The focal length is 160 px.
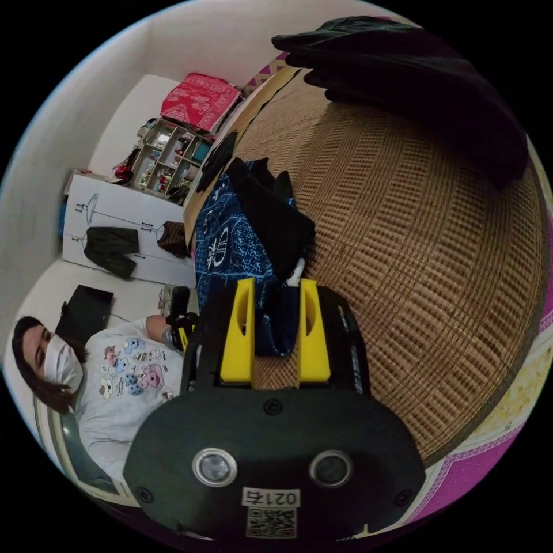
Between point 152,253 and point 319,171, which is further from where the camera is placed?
point 152,253

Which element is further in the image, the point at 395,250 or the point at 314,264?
the point at 314,264

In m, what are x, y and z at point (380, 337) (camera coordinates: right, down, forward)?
(0.091, 0.050, 0.122)

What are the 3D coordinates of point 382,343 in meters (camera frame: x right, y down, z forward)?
(0.092, 0.055, 0.120)

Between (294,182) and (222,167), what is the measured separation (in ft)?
2.05

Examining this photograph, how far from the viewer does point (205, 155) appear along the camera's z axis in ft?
6.84

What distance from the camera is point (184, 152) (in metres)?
1.89

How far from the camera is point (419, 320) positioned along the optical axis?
100 mm

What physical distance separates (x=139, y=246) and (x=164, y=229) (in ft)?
1.63

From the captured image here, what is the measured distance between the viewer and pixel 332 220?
0.18 m

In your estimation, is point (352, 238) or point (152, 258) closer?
point (352, 238)

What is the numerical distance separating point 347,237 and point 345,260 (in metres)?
0.03

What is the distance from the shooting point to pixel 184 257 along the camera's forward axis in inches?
97.28

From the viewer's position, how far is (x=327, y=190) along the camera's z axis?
19.0 centimetres

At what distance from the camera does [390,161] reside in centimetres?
12.7

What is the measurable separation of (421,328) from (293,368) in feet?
0.48

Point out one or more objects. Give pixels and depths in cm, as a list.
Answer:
- woven straw mat (415, 247): 11.1 cm

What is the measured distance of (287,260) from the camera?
0.20m
